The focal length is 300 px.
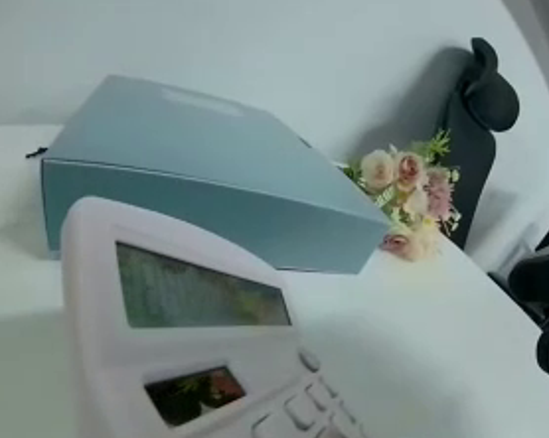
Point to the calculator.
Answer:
[232,435]

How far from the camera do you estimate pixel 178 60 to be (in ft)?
1.49

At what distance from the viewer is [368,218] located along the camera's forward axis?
233 mm

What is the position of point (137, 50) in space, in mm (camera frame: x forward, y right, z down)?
(418, -198, -260)

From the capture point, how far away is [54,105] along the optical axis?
0.39 m

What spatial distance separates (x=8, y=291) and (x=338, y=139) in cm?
66.2

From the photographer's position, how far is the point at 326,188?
24.8 centimetres

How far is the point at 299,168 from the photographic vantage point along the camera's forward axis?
26.8 cm

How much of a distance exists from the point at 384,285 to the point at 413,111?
620 millimetres

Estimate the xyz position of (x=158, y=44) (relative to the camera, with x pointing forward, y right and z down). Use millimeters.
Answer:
(429, -169, -271)

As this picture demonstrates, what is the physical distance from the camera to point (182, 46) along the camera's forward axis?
1.463 ft

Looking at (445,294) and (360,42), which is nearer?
(445,294)

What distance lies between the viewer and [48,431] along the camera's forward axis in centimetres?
8.6

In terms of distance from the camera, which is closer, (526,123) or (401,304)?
(401,304)

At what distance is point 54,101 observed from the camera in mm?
391

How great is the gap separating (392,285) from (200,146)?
0.21 m

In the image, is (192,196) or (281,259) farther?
(281,259)

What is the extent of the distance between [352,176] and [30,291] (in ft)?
1.23
